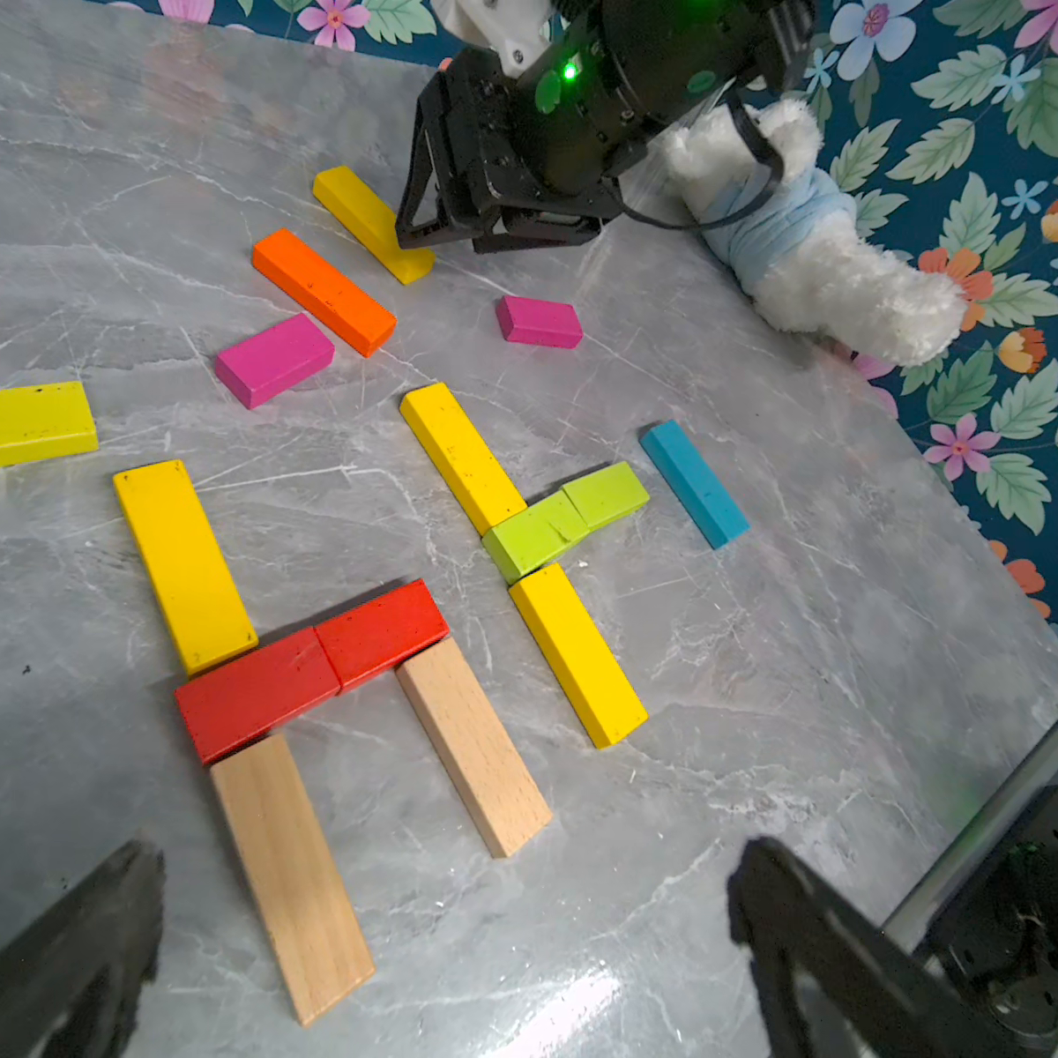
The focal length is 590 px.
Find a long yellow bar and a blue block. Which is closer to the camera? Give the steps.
Long yellow bar: pixel (452, 443), depth: about 34.3 cm
Blue block: pixel (676, 457), depth: about 41.3 cm
Comparison: 34.3 < 41.3
Closer: long yellow bar
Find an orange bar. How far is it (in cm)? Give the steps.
Location: (282, 258)
Edge pixels: (261, 240), (384, 340)
Apparent span = sqrt((384 - 261)^2 + (340 - 240)^2) = 159 px
True span: about 9.3 cm
Depth = focal length * true span / apparent span = 590 * 9.3 / 159 = 34.5 cm
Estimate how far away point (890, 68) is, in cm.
58.5
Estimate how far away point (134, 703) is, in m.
0.24
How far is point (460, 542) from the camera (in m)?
0.33
